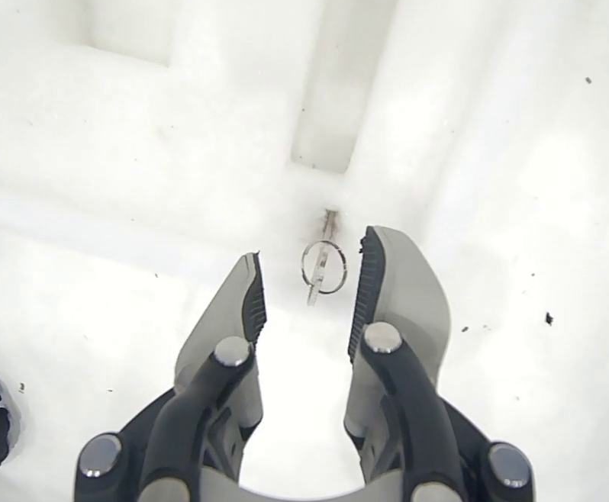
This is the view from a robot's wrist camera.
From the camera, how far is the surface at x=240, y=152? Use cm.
14.4 centimetres.

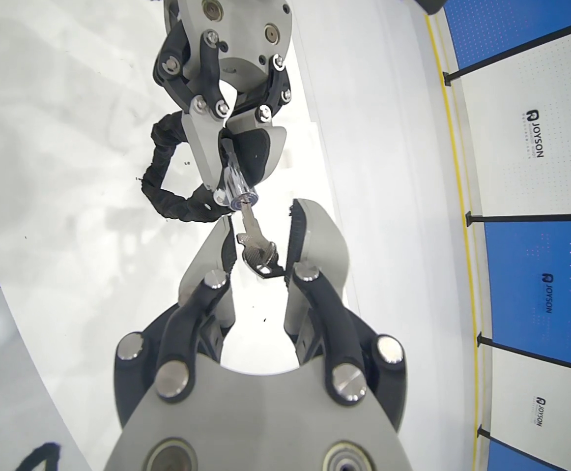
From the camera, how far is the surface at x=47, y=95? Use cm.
27.1 centimetres.

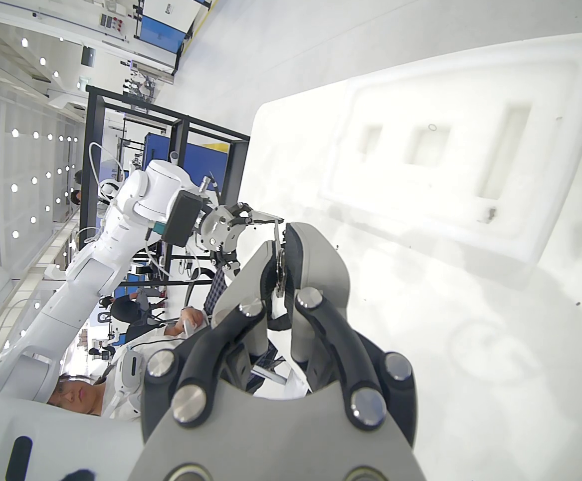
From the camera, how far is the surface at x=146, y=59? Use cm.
417.0 centimetres.

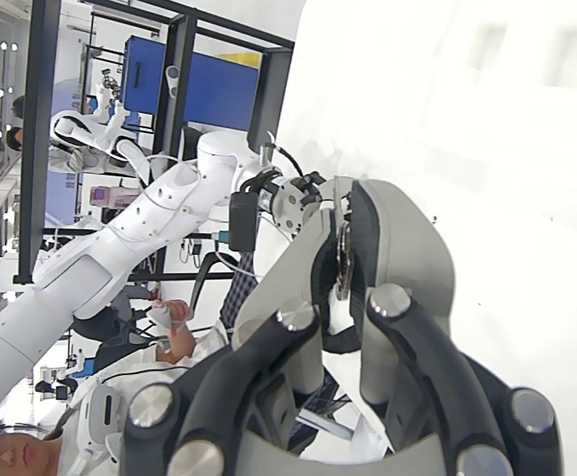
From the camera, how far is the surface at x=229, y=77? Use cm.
215.2 centimetres.

